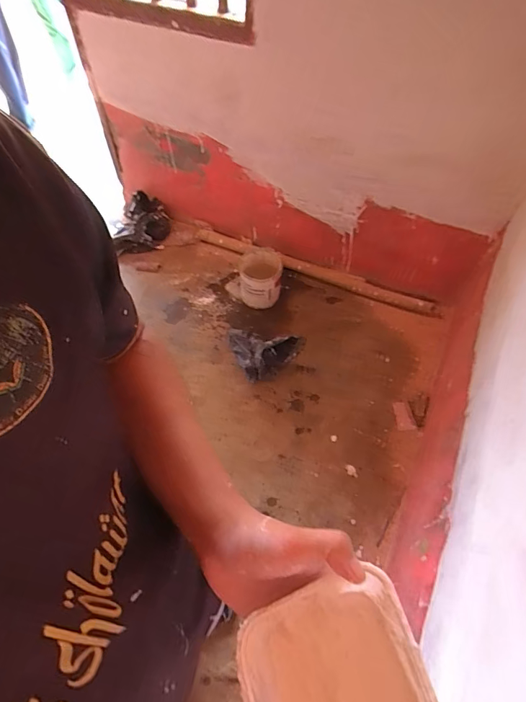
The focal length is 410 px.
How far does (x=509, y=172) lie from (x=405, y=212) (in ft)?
1.198

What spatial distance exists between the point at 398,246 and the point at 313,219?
15.17 inches

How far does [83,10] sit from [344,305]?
1.498m

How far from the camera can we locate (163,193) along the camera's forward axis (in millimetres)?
2040

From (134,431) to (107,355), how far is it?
0.280ft

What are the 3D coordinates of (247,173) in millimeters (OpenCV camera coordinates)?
(-68, -778, 1808)

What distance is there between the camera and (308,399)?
164.6 centimetres

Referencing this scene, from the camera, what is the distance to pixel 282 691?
30.3cm

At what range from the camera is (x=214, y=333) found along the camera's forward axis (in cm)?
179.5

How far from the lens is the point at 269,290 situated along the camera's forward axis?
1822 millimetres

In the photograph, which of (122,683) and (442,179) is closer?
(122,683)

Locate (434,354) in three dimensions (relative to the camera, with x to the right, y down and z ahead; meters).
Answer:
(0.722, 0.014, 1.742)

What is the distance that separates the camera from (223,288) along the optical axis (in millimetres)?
1964

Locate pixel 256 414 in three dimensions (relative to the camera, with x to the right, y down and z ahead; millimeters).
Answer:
(-24, 243, 1590)

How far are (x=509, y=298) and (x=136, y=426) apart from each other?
165.5 cm

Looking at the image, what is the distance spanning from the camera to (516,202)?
1.429 m

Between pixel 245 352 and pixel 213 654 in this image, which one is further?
pixel 245 352

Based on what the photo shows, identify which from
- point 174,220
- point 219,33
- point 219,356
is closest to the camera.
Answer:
point 219,33

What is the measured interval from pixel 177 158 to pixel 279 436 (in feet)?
4.292

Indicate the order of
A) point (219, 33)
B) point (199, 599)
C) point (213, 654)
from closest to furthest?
point (199, 599), point (213, 654), point (219, 33)

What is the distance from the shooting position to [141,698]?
29.6cm

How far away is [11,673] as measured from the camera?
1.124 feet
